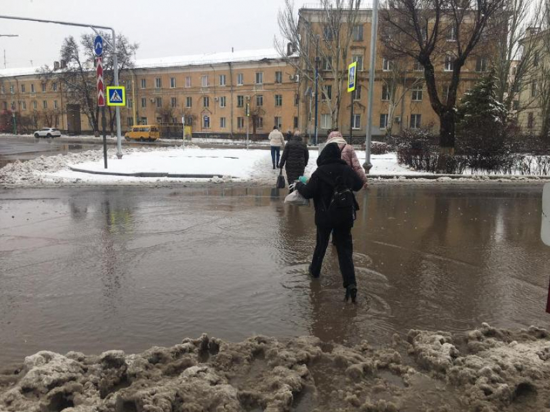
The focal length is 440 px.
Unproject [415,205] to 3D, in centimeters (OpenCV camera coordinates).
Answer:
(352, -2, 1112)

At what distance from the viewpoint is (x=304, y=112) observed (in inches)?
2261

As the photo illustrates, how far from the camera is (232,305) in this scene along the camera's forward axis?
4723mm

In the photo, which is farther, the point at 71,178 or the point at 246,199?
the point at 71,178

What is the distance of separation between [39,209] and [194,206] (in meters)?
3.43

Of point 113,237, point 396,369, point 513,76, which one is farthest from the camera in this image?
point 513,76

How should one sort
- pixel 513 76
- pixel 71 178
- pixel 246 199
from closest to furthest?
pixel 246 199 < pixel 71 178 < pixel 513 76

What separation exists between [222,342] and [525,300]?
3437 millimetres

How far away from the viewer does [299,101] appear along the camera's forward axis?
5772cm

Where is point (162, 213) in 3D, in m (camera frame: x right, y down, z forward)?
(-2.43, 0.15, 9.64)

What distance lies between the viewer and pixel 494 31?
67.7 ft

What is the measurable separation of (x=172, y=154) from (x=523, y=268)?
810 inches

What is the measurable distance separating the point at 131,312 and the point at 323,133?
52.1m

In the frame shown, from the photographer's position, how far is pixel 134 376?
3.31 m

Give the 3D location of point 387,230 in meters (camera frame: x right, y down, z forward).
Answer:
(2.10, 0.46, 8.27)

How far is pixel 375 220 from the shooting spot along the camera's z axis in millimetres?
9164

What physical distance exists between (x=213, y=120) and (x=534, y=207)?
5839 cm

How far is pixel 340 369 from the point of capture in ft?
11.4

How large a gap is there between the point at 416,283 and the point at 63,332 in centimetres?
394

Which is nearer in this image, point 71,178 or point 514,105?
point 71,178

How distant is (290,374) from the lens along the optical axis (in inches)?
130

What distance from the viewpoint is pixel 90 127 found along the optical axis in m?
75.2

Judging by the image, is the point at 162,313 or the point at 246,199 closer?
the point at 162,313
